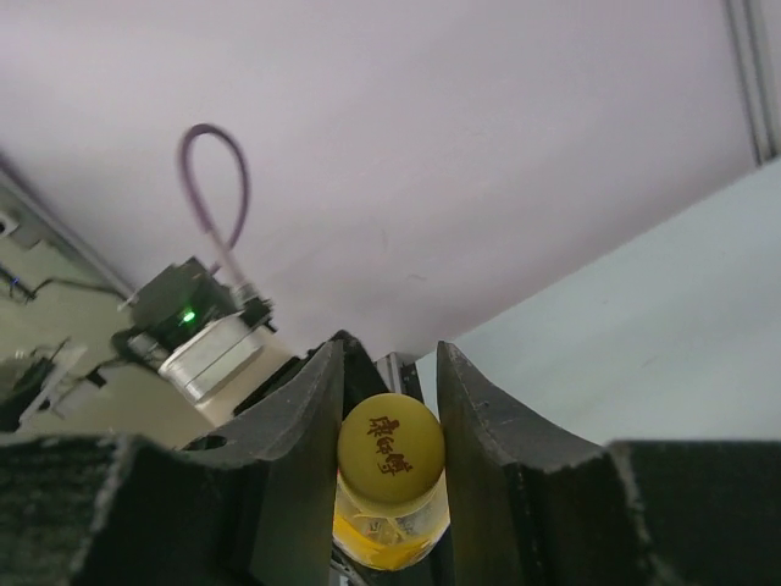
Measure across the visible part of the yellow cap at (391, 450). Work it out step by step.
Actual size ≈ 3.0 cm
Opposite edges: (391, 393), (391, 504)
Size in pixels = 504 - 393 = 111 px
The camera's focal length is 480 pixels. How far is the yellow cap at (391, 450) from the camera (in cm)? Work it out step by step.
Distance = focal length · actual size / size in pixels = 480 · 3.0 / 111 = 13.0 cm
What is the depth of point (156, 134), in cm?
69.4
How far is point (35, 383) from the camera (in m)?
0.657
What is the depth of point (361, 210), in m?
0.786
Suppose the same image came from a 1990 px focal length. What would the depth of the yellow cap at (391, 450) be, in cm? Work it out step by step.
Distance = focal length · actual size / size in pixels = 1990 · 3.0 / 111 = 53.8 cm
